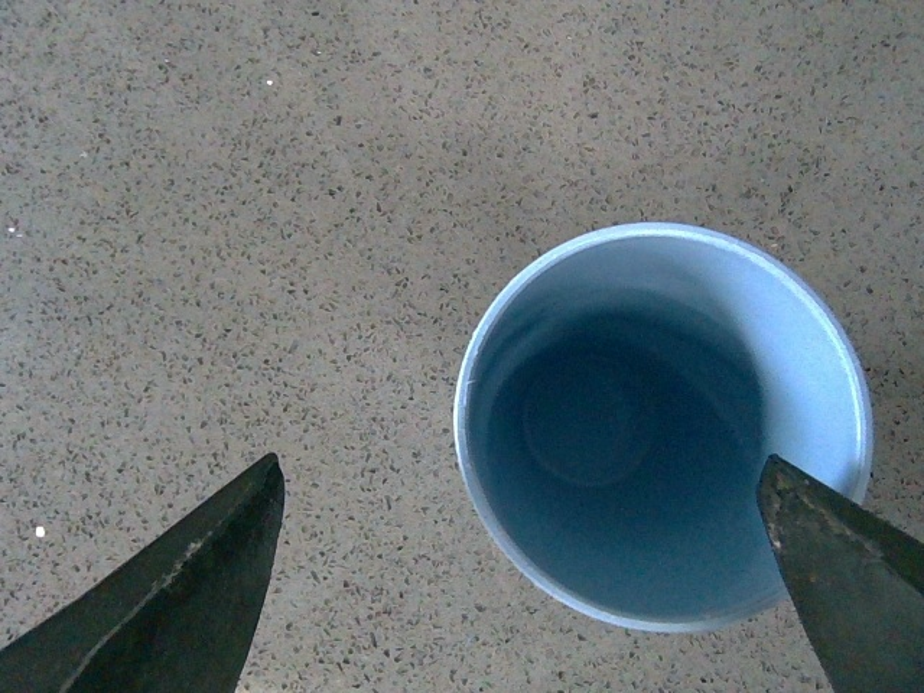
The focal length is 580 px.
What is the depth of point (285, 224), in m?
0.232
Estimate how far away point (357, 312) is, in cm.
22.4
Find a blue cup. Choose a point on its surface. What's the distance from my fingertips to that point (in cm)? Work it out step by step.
Where the fingertips would meet: at (512, 476), depth ≈ 10.2 cm
Blue cup: at (627, 468), depth ≈ 20.7 cm
Ahead = object depth − fingertip depth = 20.7 − 10.2 = 10.5 cm
Right of the fingertips ≈ 5.1 cm
Down from the fingertips ≈ 1.9 cm
Distance = √(ahead² + right² + down²) = √(10.5² + 5.1² + 1.9²) = 11.8 cm
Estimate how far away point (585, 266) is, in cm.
12.1
